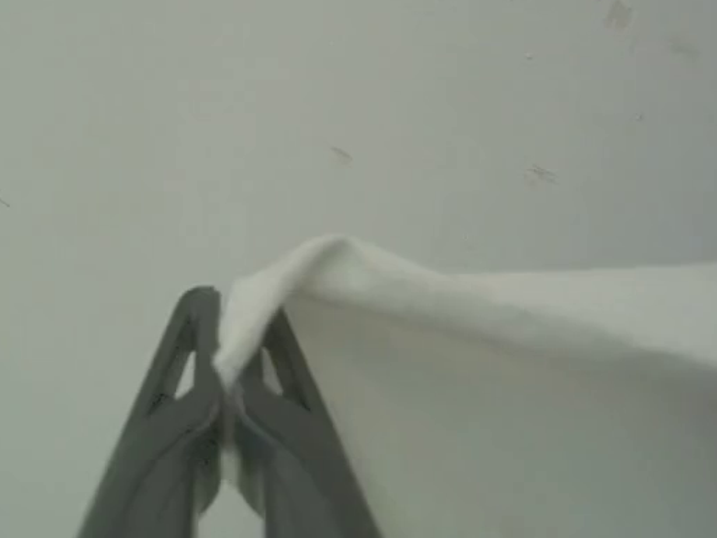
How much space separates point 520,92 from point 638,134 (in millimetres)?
88

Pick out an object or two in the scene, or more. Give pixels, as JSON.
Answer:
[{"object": "garment", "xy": [619, 478]}]

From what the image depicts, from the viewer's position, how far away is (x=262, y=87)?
400 millimetres

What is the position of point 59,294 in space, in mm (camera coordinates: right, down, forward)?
(-176, 16, 389)

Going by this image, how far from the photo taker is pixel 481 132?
1.474 feet

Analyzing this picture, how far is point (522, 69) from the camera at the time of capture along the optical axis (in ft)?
1.47

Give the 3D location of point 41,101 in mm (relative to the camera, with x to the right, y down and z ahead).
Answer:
(-180, -94, 366)

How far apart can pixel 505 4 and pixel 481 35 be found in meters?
0.03

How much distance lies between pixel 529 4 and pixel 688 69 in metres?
0.12

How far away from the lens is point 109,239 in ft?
1.29

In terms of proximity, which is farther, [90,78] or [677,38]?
[677,38]

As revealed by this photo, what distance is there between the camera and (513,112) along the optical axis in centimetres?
45.2

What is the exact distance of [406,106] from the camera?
16.80 inches

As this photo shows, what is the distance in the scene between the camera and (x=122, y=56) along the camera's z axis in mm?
374

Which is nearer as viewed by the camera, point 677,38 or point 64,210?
point 64,210

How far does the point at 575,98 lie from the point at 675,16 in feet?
0.29

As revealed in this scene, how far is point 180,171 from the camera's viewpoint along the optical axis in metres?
0.40
